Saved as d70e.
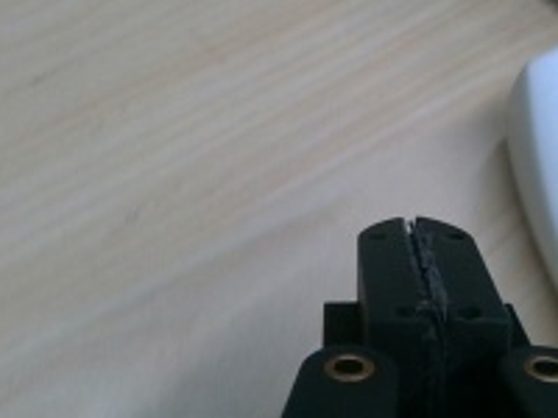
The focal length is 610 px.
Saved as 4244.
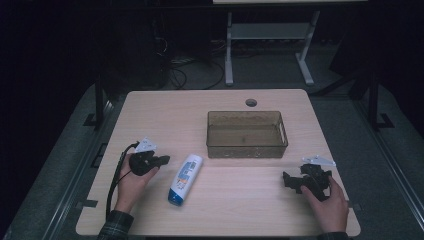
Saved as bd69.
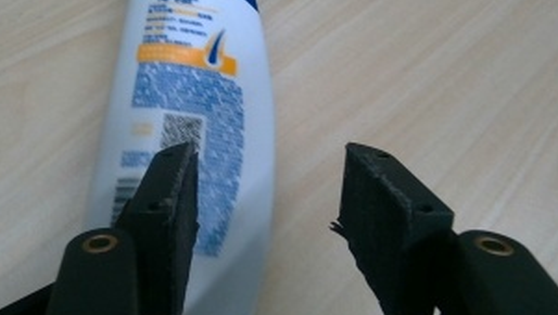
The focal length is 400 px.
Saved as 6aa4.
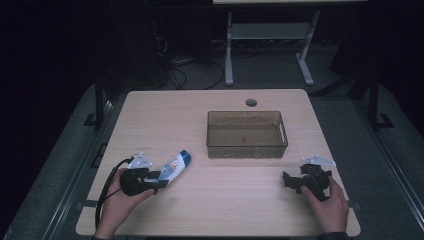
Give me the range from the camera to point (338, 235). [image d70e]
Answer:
approx. 15.7 centimetres
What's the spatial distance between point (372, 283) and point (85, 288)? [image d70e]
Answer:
approx. 9.0 centimetres
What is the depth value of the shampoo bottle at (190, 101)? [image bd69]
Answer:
approx. 13.2 centimetres
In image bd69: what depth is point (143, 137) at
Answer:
approx. 12.7 centimetres
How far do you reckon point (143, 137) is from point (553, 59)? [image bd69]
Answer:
approx. 20.9 centimetres
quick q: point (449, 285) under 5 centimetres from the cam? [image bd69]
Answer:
no
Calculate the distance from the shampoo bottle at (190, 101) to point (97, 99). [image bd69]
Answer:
approx. 5.5 centimetres
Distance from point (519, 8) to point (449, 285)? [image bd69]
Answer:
approx. 21.2 centimetres
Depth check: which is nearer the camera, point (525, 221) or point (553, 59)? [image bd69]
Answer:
point (525, 221)
